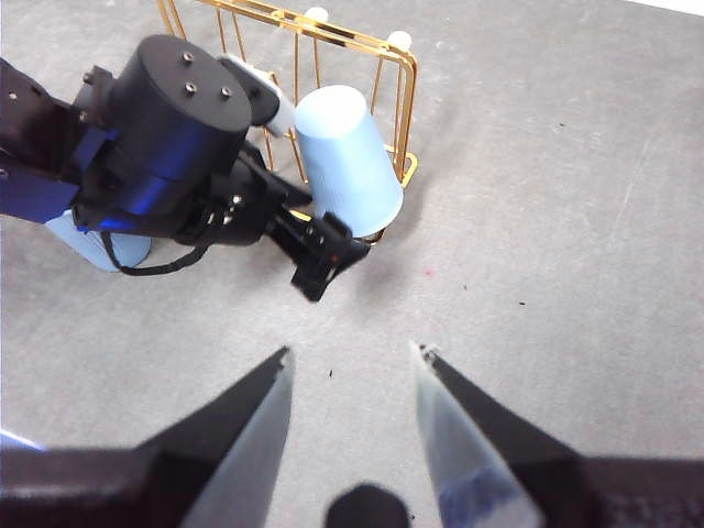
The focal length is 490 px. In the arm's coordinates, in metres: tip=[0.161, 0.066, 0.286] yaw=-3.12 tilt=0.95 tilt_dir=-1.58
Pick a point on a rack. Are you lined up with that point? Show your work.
Rack: at (329, 28)
Going straight down, the gripper lands at: (340, 501)
Offset right in the picture ≈ -0.021 m
Offset up in the picture ≈ 0.300 m
Picture right, in the arm's axes = (cos(yaw), sin(yaw)) = (cos(-3.12), sin(-3.12)) = (-1.000, -0.022)
Picture up, in the arm's axes = (-sin(yaw), cos(yaw)) = (0.022, -1.000)
Move = offset right × picture right + offset up × picture up = -0.021 × (-1.000, -0.022) + 0.300 × (0.022, -1.000) = (0.028, -0.300) m
Target = tip + move = (0.161, 0.066) + (0.028, -0.300) = (0.189, -0.234) m
Distance to move = √(0.028² + (-0.300)²) = 0.301 m
Lined up (within 0.02 m)? 0.301 ≥ 0.02, so no
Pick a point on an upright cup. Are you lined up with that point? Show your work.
Upright cup: at (92, 246)
Going straight down, the gripper lands at: (340, 501)
Offset right in the picture ≈ -0.210 m
Offset up in the picture ≈ 0.185 m
Picture right, in the arm's axes = (cos(yaw), sin(yaw)) = (cos(-3.12), sin(-3.12)) = (-1.000, -0.022)
Picture up, in the arm's axes = (-sin(yaw), cos(yaw)) = (0.022, -1.000)
Move = offset right × picture right + offset up × picture up = -0.210 × (-1.000, -0.022) + 0.185 × (0.022, -1.000) = (0.214, -0.180) m
Target = tip + move = (0.161, 0.066) + (0.214, -0.180) = (0.375, -0.114) m
Distance to move = √(0.214² + (-0.180)²) = 0.280 m
Lined up (within 0.02 m)? 0.280 ≥ 0.02, so no
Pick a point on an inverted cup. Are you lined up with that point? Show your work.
Inverted cup: at (348, 161)
Going straight down, the gripper lands at: (340, 501)
Offset right in the picture ≈ -0.002 m
Offset up in the picture ≈ 0.216 m
Picture right, in the arm's axes = (cos(yaw), sin(yaw)) = (cos(-3.12), sin(-3.12)) = (-1.000, -0.022)
Picture up, in the arm's axes = (-sin(yaw), cos(yaw)) = (0.022, -1.000)
Move = offset right × picture right + offset up × picture up = -0.002 × (-1.000, -0.022) + 0.216 × (0.022, -1.000) = (0.007, -0.216) m
Target = tip + move = (0.161, 0.066) + (0.007, -0.216) = (0.168, -0.150) m
Distance to move = √(0.007² + (-0.216)²) = 0.216 m
Lined up (within 0.02 m)? 0.216 ≥ 0.02, so no
